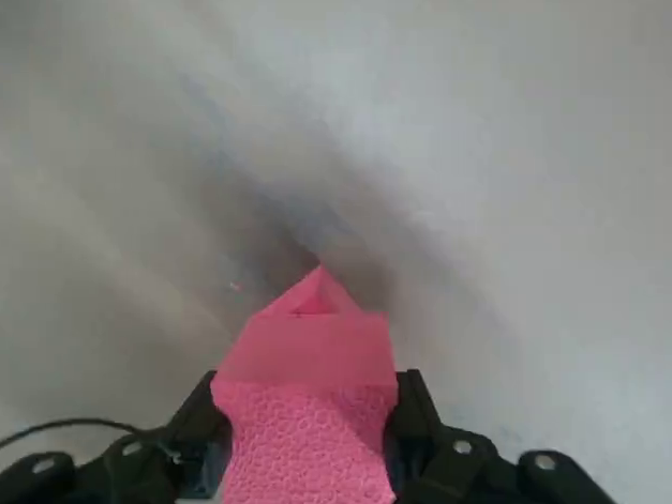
What distance separates the spot at (147, 311) from the camera?
a: 10 inches b: 18 inches
a: 10 inches
At what distance from the camera does the spot at (187, 359) appear?
a: 2 inches b: 11 inches c: 5 inches
b: 11 inches
How far from the camera would you say the spot at (524, 388) is?
a: 33 inches b: 18 inches c: 10 inches
c: 10 inches
How far away from the viewer does the spot at (292, 106) sit?
a: 6 inches b: 9 inches
b: 9 inches
How far would I have to move to get from the spot at (292, 106) to the spot at (45, 97) in a straight line?
a: 11 inches b: 5 inches c: 49 inches d: 24 inches
b: 5 inches
